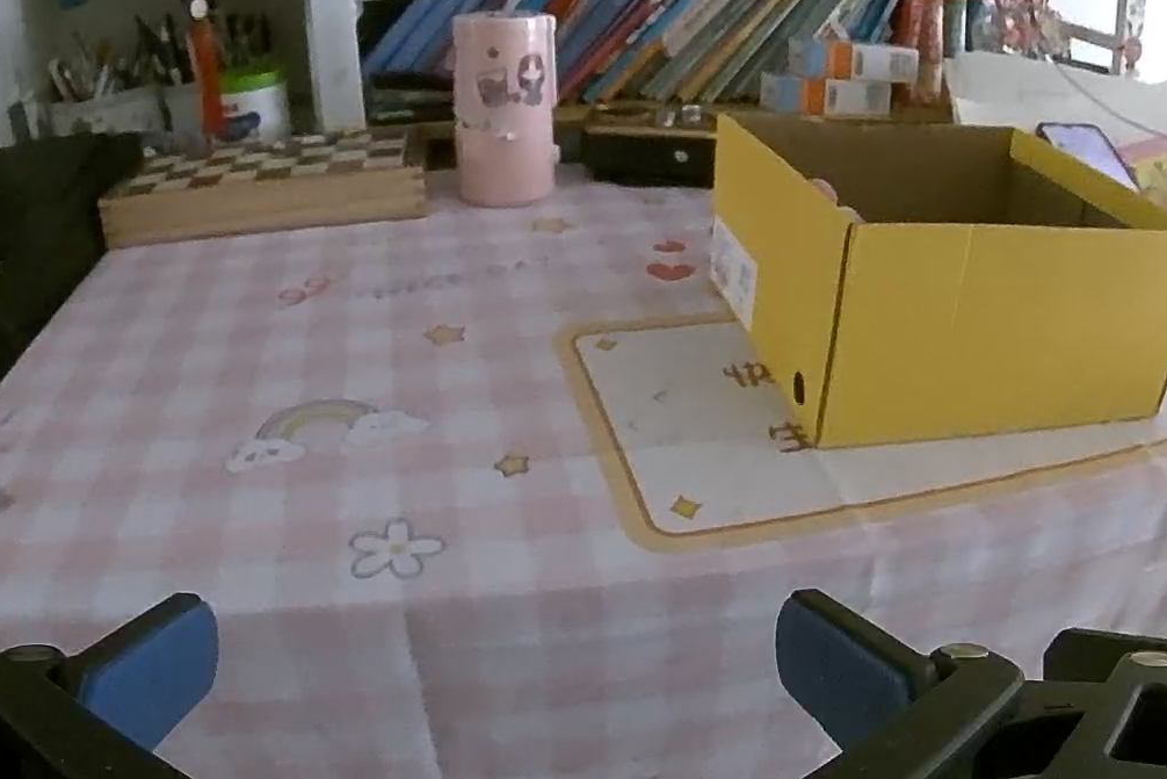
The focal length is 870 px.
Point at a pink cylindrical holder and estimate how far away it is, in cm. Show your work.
Location: (504, 107)
Edge pixels: (453, 110), (553, 108)
Size in pixels = sqrt((553 - 453)^2 + (110 - 108)^2) = 100 px
Actual size: about 8.4 cm
Depth = focal length * actual size / size in pixels = 870 * 8.4 / 100 = 73.1 cm
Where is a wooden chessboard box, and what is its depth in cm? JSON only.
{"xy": [266, 188], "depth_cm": 69.2}
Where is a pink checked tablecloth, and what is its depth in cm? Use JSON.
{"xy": [312, 403], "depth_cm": 46.7}
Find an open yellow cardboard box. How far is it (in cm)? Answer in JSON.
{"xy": [985, 322], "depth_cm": 37.2}
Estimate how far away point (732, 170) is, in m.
0.515
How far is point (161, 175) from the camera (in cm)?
73.1
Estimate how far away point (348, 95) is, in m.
0.803
